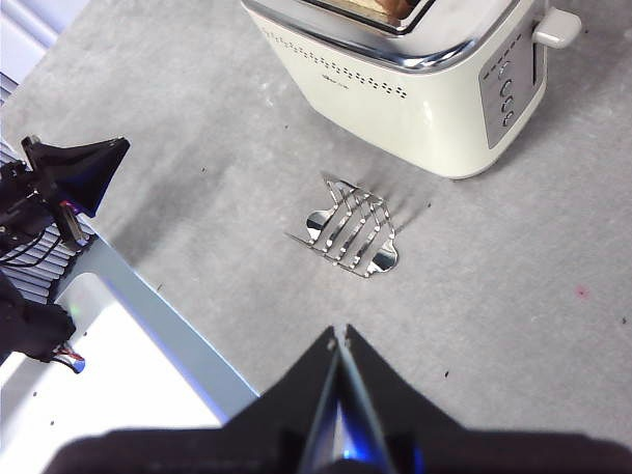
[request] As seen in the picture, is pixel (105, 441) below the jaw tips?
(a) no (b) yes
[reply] b
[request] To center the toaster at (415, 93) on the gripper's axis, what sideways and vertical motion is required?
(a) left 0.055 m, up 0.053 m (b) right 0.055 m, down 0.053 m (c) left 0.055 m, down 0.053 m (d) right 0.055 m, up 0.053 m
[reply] d
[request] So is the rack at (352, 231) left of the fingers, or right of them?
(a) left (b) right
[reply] b
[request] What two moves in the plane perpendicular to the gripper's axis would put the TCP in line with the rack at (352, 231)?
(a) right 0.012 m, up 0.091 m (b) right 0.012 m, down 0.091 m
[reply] b
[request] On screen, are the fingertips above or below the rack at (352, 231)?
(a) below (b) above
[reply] a
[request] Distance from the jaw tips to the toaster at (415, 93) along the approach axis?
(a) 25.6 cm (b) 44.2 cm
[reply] a
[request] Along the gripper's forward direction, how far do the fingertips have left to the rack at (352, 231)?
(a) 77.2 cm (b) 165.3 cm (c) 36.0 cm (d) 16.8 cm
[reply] c
